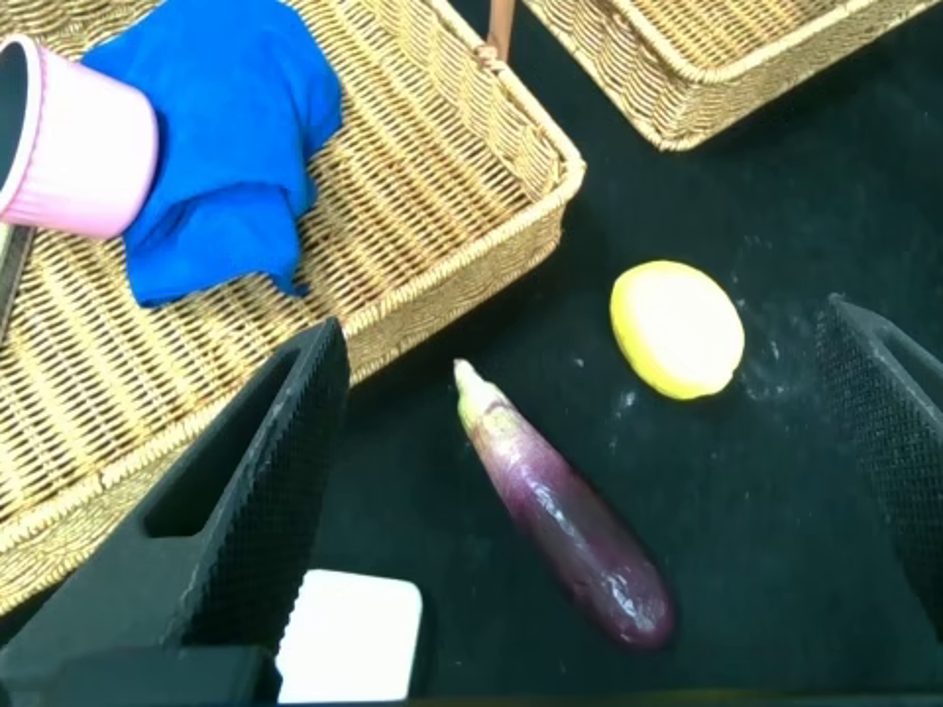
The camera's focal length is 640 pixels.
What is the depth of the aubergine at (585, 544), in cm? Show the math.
Real size: about 16.8 cm
Edges: (454, 378), (663, 643)
Apparent size = sqrt((663 - 454)^2 + (643 - 378)^2) = 337 px
Distance = focal length * real size / apparent size = 640 * 16.8 / 337 = 31.9 cm
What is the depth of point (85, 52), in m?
0.398
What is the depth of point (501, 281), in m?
0.372
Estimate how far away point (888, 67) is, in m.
0.495
